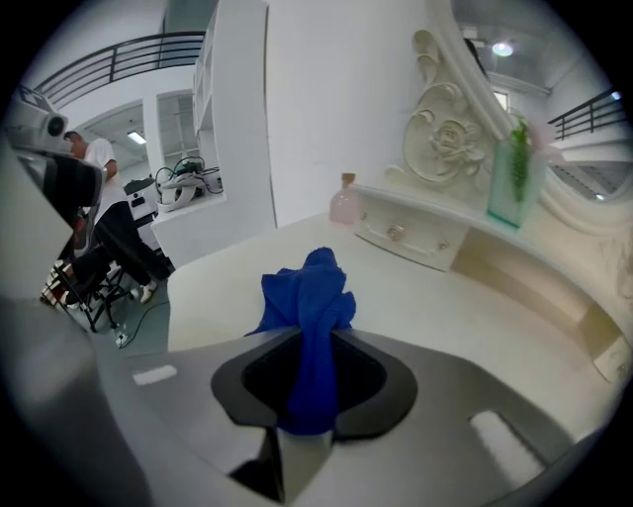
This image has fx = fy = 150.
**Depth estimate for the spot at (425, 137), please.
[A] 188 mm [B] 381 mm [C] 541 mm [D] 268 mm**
[A]

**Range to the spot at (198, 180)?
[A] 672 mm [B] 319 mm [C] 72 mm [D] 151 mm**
[A]

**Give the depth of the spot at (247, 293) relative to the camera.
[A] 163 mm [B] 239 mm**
[A]

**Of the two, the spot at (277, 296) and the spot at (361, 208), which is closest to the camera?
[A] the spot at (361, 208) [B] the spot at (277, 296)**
[B]

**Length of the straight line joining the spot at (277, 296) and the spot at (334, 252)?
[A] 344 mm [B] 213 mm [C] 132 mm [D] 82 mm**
[C]

